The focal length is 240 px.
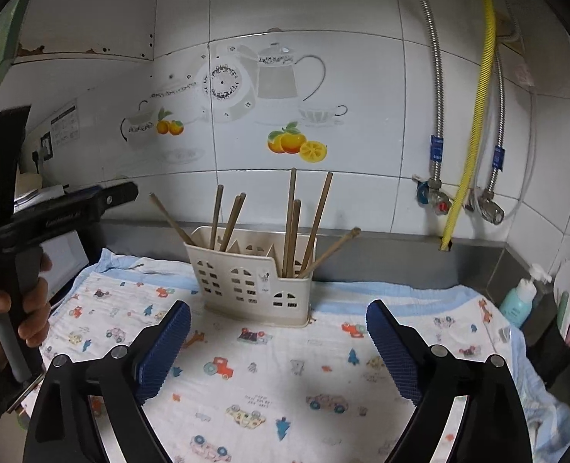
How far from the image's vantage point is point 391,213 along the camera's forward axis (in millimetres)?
412

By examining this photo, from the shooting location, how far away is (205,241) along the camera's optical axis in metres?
0.393

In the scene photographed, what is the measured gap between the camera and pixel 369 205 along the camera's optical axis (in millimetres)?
413

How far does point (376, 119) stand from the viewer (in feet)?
1.116

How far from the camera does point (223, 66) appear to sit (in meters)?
0.329

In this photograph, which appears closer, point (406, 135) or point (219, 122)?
point (406, 135)

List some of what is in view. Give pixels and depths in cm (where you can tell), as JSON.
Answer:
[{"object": "blue tags", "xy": [436, 149], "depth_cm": 31.1}, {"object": "yellow hose", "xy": [477, 103]}, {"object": "tiled wall", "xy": [354, 191], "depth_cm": 40.5}, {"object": "white cloth", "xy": [277, 381], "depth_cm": 28.4}, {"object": "sticker", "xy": [264, 279], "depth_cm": 33.0}, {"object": "teal pump bottle", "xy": [518, 298]}]

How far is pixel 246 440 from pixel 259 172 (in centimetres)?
41.6

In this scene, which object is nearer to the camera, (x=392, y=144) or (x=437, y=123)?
(x=437, y=123)

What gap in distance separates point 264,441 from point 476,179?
20.76 inches

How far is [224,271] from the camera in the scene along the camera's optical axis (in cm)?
34.2

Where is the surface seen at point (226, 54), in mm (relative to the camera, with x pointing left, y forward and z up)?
(98, 318, 306)

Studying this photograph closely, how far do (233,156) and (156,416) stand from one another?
0.439 m

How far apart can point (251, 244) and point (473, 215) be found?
0.448m

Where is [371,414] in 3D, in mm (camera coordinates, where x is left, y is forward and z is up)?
(-116, 227, -237)

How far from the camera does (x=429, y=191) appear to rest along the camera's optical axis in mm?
347

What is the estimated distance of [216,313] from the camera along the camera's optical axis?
1.316 ft

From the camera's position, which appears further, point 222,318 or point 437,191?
point 222,318
